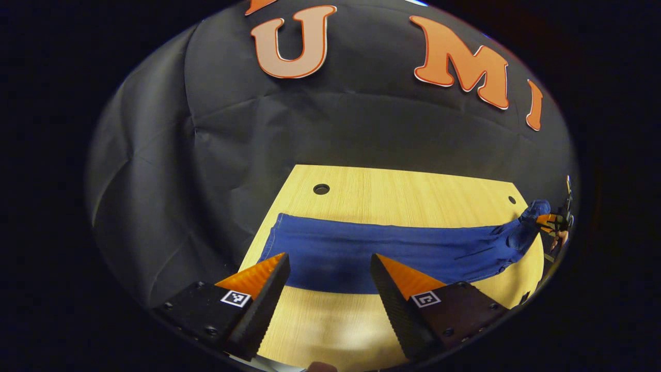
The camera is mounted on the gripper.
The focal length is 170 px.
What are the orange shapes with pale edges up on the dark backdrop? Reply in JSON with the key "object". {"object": "letters"}
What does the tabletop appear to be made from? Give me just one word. Wood
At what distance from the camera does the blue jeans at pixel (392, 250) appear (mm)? 356 mm
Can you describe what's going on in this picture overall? A wide fisheye view looks past two black and orange gripper fingers toward a light table with a long piece of dark blue clothing stretched across it. Another orange and black gripper seems to be at the far right end of the garment. Black fabric hangs behind the table, with large orange letters on it.
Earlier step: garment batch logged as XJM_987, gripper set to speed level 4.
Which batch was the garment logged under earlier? Batch XJM_987
